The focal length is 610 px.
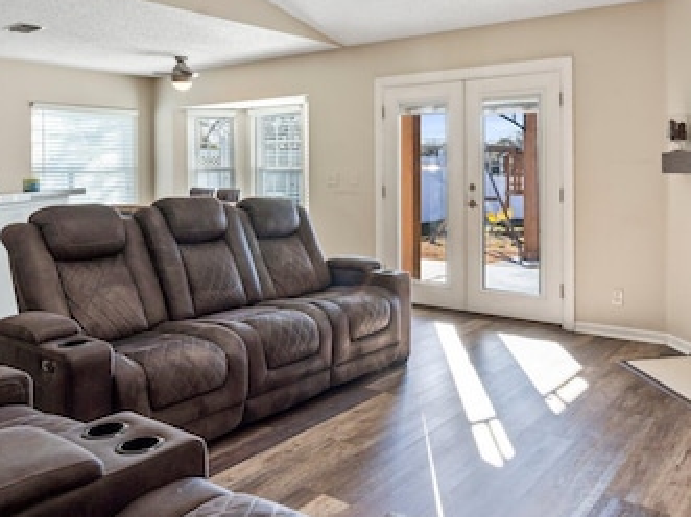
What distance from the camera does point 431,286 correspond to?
17.4 ft

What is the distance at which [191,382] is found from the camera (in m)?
2.77

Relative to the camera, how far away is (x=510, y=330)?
451 centimetres

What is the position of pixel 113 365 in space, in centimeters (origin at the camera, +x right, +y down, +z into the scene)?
(-89, 41, 261)

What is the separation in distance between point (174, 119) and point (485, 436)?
586cm

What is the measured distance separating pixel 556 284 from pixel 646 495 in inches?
95.3

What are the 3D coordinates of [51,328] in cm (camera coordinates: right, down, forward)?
(-115, 26, 266)

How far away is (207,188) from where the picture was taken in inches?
274

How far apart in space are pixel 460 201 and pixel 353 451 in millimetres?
2719

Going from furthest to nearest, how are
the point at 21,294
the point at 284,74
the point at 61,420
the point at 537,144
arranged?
the point at 284,74
the point at 537,144
the point at 21,294
the point at 61,420

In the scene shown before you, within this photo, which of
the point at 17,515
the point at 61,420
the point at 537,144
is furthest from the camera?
the point at 537,144

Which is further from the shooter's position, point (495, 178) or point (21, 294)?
point (495, 178)

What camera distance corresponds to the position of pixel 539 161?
4.49m

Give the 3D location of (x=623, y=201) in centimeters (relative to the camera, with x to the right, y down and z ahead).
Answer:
(200, -41, 410)

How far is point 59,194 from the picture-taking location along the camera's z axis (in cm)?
439

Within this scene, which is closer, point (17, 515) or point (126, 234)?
point (17, 515)

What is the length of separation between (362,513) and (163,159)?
6.18m

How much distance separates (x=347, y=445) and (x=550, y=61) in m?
3.14

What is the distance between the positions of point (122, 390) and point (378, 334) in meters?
1.53

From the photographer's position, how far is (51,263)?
3.08 meters

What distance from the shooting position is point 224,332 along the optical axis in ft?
9.87

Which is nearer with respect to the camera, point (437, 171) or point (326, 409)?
point (326, 409)

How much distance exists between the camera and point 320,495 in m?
2.41
